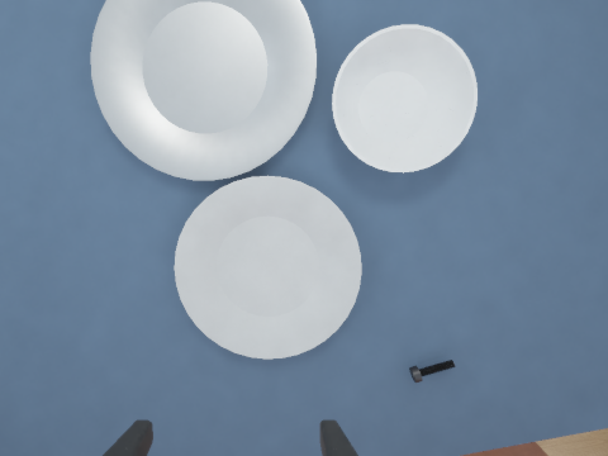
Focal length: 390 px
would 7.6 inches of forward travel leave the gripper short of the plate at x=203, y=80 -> Yes.
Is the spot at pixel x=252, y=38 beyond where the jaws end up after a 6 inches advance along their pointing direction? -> Yes.
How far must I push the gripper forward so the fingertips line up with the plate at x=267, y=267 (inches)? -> 9.5
